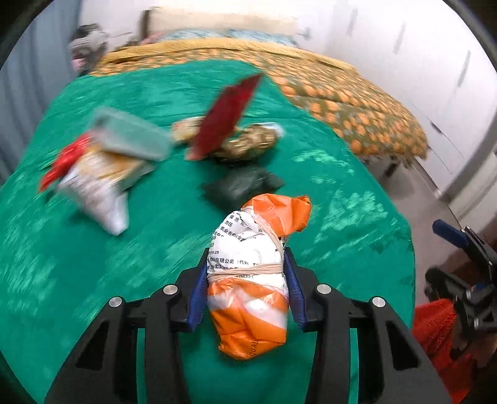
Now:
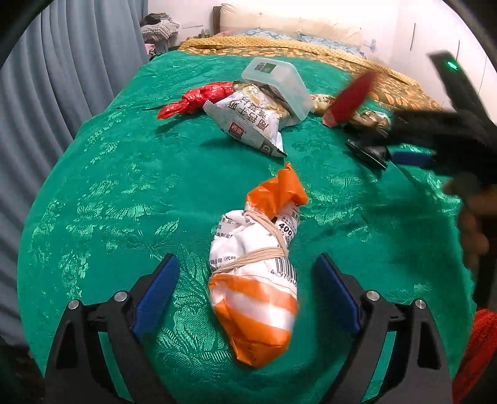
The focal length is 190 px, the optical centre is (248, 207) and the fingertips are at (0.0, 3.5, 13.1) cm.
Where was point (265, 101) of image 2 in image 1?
[101, 168]
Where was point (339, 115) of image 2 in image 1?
[205, 145]
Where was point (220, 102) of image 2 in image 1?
[63, 182]
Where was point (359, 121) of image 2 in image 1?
[227, 150]
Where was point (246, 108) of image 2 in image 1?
[78, 188]
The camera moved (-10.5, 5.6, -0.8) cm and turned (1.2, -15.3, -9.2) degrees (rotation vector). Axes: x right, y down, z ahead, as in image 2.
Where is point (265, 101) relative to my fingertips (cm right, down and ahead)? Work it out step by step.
Match in image 1: (101, 168)
Lens distortion: too large to triangulate
Depth ≈ 16.8 cm
Right of the camera ≈ 1.7 cm
Down from the camera ≈ -10.5 cm
Offset = (right, down, depth) - fingertips = (1.7, -10.5, 16.8) - (0.0, 3.5, 13.1) = (1.7, -14.0, 3.7) cm
Between the fingers? no
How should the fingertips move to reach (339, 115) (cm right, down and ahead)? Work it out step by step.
Match in image 1: (205, 145)
Lens distortion: too large to triangulate
Depth ≈ 20.5 cm
Right of the camera ≈ 11.9 cm
Down from the camera ≈ -11.9 cm
Offset = (right, down, depth) - fingertips = (11.9, -11.9, 20.5) - (0.0, 3.5, 13.1) = (11.9, -15.4, 7.4) cm
Between the fingers? no
